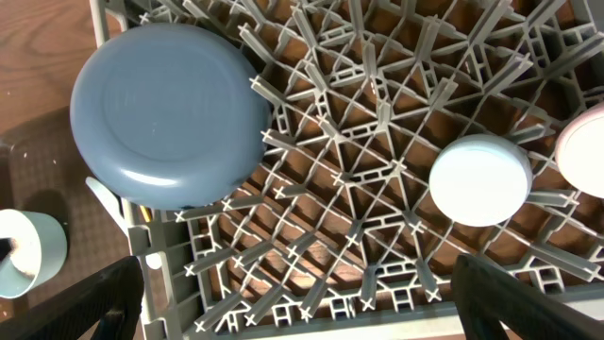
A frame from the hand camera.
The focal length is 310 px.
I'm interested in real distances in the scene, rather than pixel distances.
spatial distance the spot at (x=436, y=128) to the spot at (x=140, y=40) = 31.1cm.
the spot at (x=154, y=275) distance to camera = 40.3cm.
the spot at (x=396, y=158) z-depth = 32.8cm.
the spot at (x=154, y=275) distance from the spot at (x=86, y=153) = 19.8cm.
